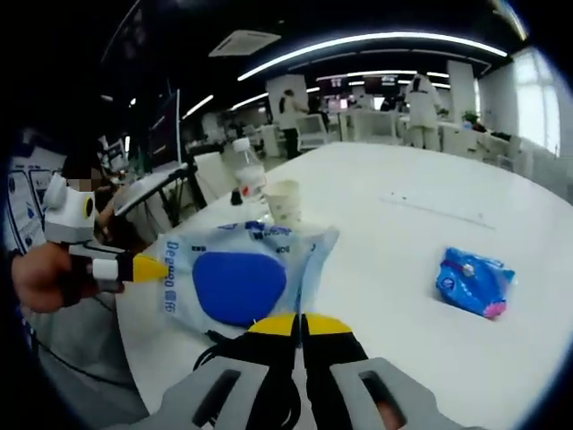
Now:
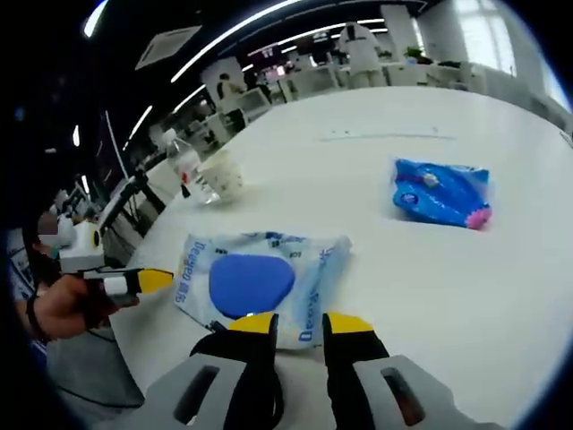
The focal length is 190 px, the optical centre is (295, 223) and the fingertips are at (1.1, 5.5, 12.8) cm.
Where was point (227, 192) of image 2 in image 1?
[285, 221]
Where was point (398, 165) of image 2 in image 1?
[448, 252]
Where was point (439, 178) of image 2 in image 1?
[475, 270]
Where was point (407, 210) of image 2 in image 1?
[443, 293]
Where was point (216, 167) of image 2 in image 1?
[283, 196]
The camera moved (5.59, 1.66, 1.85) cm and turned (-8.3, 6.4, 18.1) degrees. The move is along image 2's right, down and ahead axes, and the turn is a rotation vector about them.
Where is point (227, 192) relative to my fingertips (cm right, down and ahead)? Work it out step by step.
Same point in image 1: (285, 221)
Lens distortion: too large to triangulate
Depth ≈ 31.8 cm
Right of the camera ≈ -12.0 cm
Down from the camera ≈ -5.6 cm
From the fingertips = (right, down, depth) − fingertips = (-12.0, -5.6, 31.8) − (1.1, 5.5, 12.8) = (-13.1, -11.1, 19.0) cm
Between the fingers? no
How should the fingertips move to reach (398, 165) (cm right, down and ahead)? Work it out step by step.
Same point in image 1: (448, 252)
Lens distortion: too large to triangulate
Depth ≈ 19.0 cm
Right of the camera ≈ 12.0 cm
Down from the camera ≈ -6.8 cm
From the fingertips = (right, down, depth) − fingertips = (12.0, -6.8, 19.0) − (1.1, 5.5, 12.8) = (10.9, -12.3, 6.2) cm
Between the fingers? no
